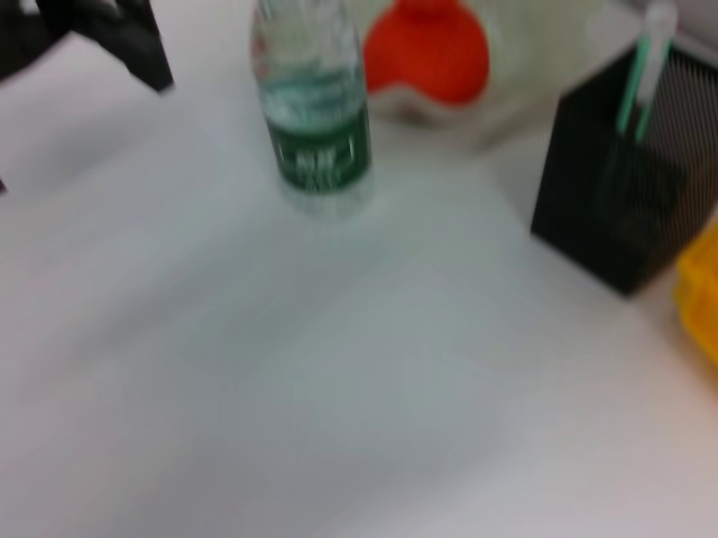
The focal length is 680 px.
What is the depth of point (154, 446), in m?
0.36
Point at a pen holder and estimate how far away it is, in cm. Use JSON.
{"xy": [622, 204], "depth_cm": 33.6}
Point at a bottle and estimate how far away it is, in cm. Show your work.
Location: (307, 64)
Edge pixels: (262, 107), (366, 97)
Size in the image = sqrt((366 - 262)**2 + (107 - 97)**2) = 104 px
True size ~ 5.7 cm
Distance = focal length * true size / size in the image = 680 * 5.7 / 104 = 37.3 cm
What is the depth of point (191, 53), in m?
0.55
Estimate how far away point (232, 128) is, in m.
0.49
